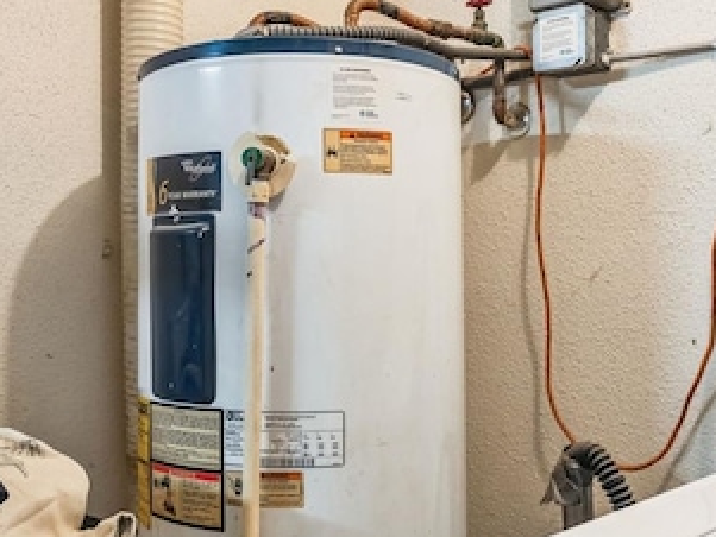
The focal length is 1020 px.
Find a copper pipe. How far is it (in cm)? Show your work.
Position in the image: (419, 22)
Endpoints: (348, 3), (505, 43)
Size in the image = sqrt((505 - 348)**2 + (43 - 3)**2) = 162 px
Actual size ~ 29.2 cm
Depth = focal length * actual size / size in the image = 1020 * 29.2 / 162 = 183.9 cm
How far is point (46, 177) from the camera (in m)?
1.692
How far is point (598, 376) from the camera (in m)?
1.794
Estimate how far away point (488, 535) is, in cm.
196.8
